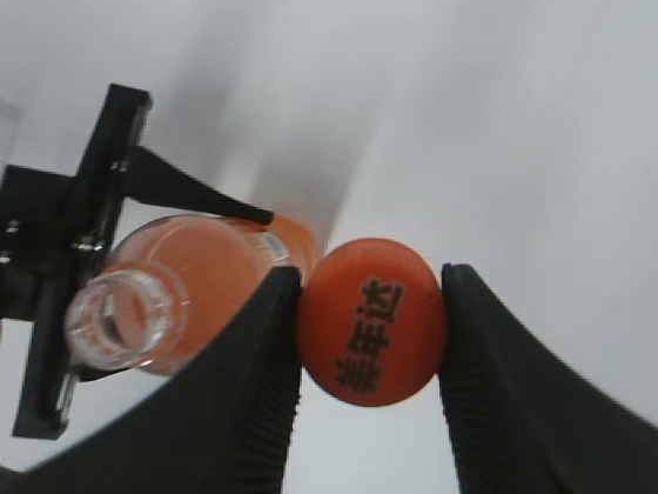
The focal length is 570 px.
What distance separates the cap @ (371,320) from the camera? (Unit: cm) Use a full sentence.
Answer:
Looking through the camera, the cap @ (371,320) is about 10.2 cm away.
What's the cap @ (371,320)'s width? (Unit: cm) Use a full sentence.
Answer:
The breadth of the cap @ (371,320) is about 2.7 cm.
